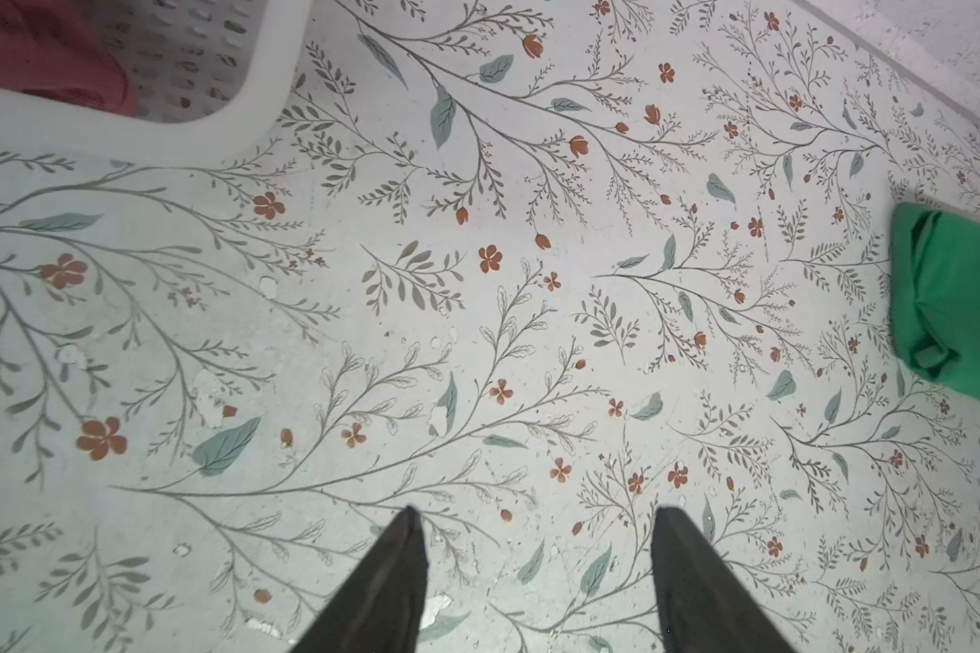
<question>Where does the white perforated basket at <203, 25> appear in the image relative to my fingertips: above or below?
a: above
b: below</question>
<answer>a: above</answer>
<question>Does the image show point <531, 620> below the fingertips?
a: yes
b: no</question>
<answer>a: yes</answer>
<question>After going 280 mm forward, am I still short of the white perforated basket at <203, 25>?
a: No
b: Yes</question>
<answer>a: No</answer>
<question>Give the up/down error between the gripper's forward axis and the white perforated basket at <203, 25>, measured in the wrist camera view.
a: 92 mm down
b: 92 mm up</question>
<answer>b: 92 mm up</answer>
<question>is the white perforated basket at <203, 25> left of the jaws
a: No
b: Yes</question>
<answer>b: Yes</answer>
